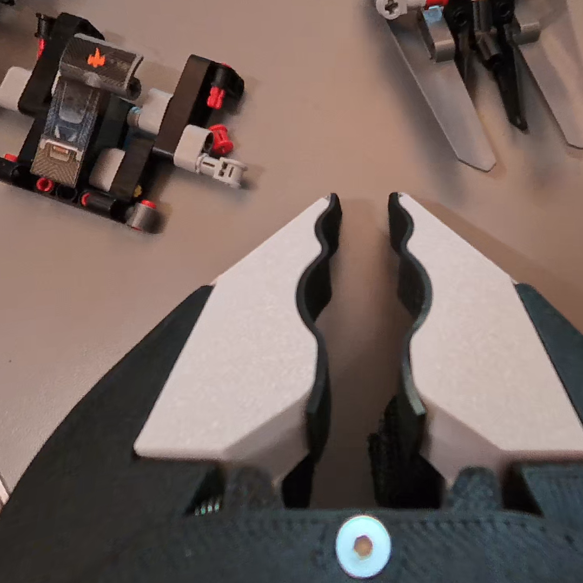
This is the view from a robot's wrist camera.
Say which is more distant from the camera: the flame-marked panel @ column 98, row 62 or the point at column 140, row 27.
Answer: The point at column 140, row 27
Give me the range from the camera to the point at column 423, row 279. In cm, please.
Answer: 9.3 cm
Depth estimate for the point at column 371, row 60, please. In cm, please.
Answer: 15.7 cm
